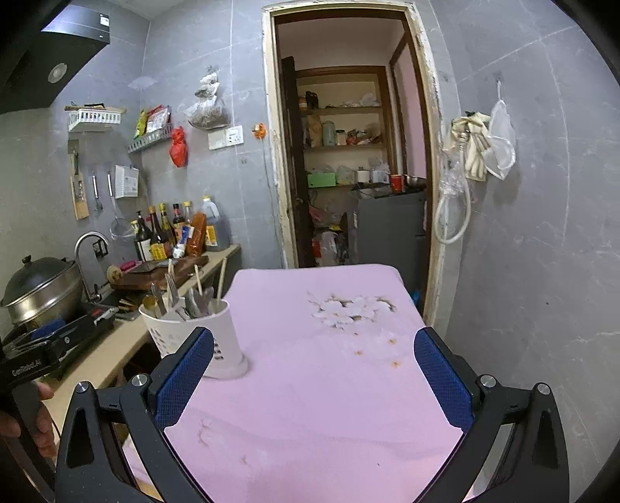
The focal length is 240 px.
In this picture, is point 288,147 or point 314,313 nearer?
point 314,313

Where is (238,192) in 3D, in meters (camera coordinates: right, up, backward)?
(-0.330, 0.314, -1.010)

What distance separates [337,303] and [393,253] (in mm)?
989

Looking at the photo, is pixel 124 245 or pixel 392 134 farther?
pixel 392 134

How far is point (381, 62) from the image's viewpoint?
1.596 meters

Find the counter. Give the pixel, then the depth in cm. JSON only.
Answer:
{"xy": [116, 344], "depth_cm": 41.0}

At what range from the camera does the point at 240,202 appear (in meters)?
1.029

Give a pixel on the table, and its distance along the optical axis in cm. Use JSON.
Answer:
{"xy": [329, 406], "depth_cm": 29.4}

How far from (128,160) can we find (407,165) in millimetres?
2021

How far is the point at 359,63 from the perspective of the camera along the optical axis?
1645 millimetres

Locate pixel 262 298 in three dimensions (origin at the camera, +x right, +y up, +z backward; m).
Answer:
(-0.126, -0.096, -0.608)

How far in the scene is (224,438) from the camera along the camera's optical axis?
0.241 m

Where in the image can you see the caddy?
(193, 332)

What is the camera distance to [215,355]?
34.0 centimetres

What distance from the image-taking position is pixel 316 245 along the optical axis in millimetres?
1985

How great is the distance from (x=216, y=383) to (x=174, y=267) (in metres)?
0.600

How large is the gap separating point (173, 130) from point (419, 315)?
1.216m

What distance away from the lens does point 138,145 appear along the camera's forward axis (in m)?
0.840

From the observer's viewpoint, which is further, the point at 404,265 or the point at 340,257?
the point at 340,257

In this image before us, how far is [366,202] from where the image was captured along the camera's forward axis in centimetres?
132.9
